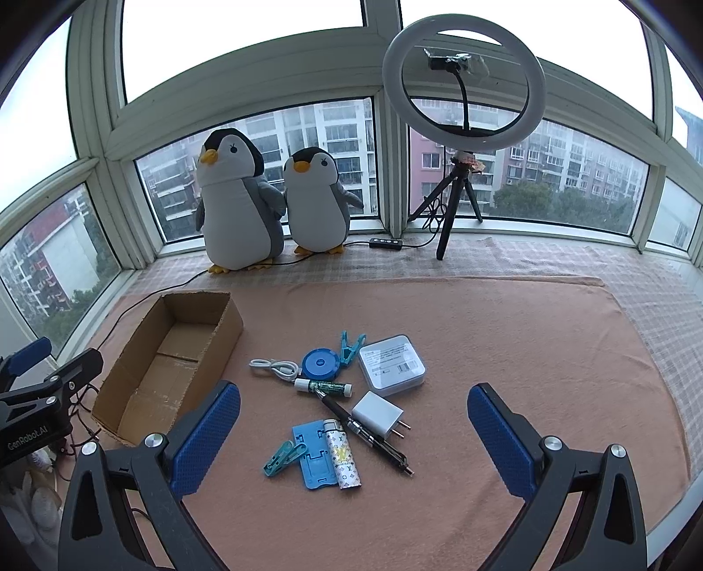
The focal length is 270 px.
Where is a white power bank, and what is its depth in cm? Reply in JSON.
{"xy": [391, 365], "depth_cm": 31.4}
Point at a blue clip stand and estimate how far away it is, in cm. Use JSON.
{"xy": [316, 464], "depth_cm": 24.7}
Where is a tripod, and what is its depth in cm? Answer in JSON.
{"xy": [460, 173], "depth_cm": 44.5}
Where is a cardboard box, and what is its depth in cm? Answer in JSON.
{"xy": [174, 357], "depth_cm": 36.8}
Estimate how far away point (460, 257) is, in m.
0.518
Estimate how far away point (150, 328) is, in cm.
36.8
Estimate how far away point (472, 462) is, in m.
0.235
